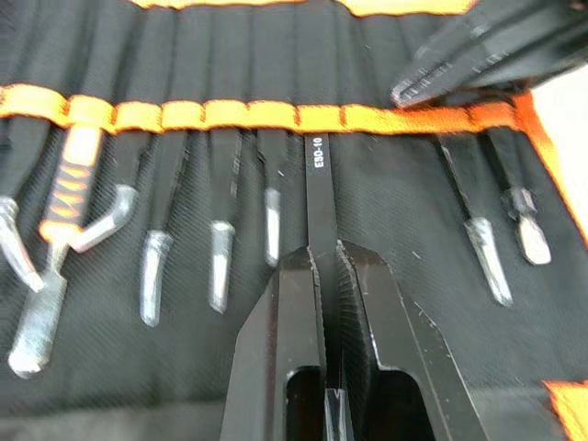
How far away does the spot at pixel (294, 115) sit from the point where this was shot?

5.1 inches

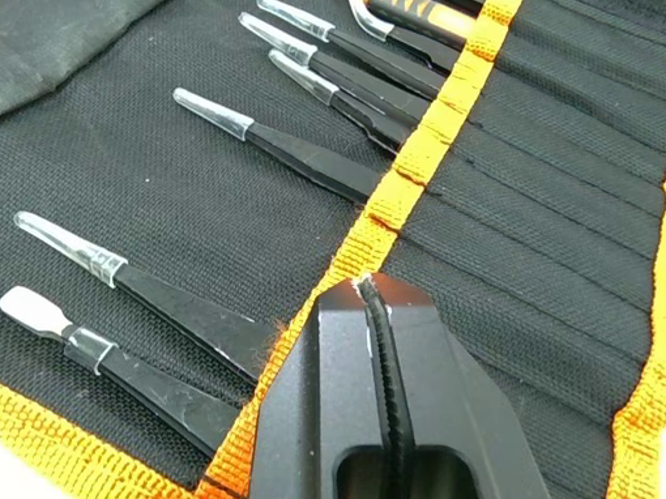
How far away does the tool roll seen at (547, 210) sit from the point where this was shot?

5.1 inches

